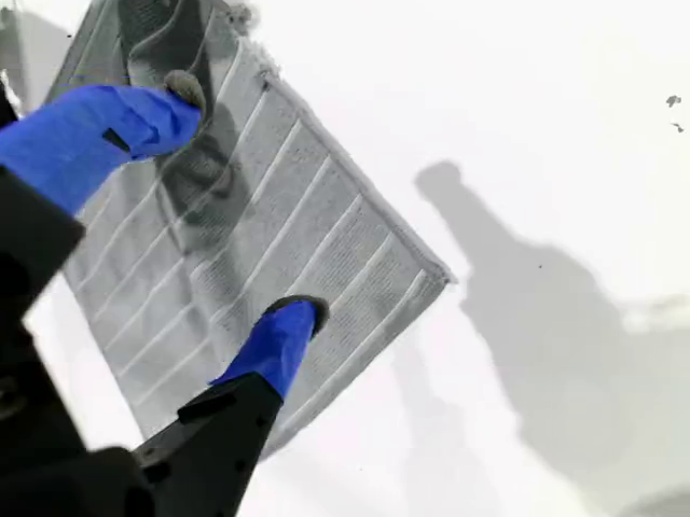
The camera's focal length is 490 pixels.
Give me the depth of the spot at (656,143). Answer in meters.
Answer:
Approx. 0.164 m.
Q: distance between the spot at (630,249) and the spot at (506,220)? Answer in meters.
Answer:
Approx. 0.045 m.
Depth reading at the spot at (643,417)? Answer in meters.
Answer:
Approx. 0.181 m.
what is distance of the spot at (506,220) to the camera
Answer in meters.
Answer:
Approx. 0.197 m.
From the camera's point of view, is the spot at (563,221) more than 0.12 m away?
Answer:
Yes.
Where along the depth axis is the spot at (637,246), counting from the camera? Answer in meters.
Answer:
Approx. 0.172 m.
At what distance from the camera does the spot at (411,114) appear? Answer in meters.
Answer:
Approx. 0.201 m.
